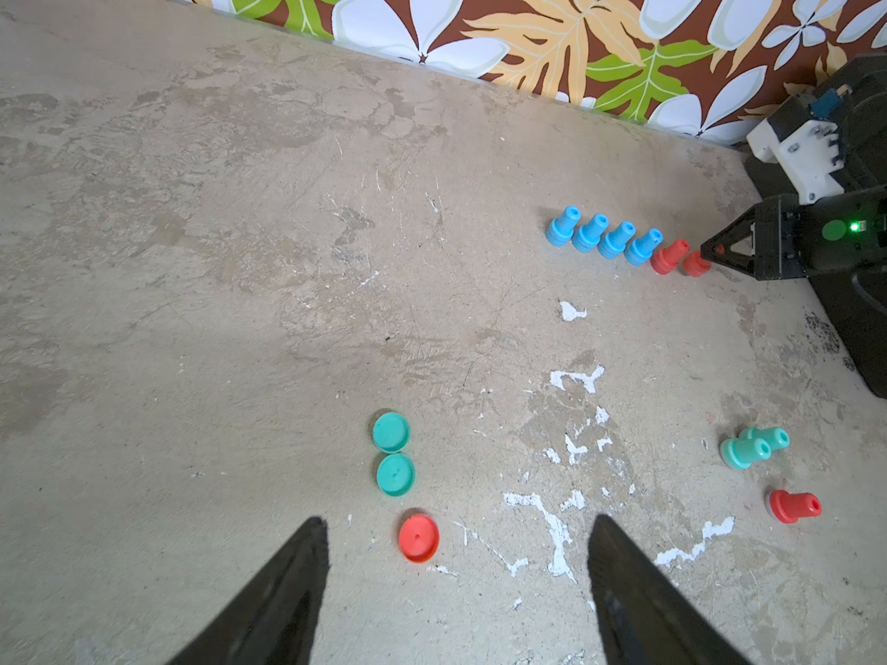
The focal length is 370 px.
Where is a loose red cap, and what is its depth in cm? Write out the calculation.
Pixel: (418, 538)
Opposite edges: (403, 523), (434, 554)
Size in pixels = sqrt((434 - 403)^2 + (554 - 523)^2) = 44 px
Real size: about 2.8 cm
Distance from the camera = focal length * real size / size in pixels = 370 * 2.8 / 44 = 23.5 cm
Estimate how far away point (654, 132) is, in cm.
58.6
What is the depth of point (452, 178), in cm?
40.2
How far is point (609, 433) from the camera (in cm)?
32.6
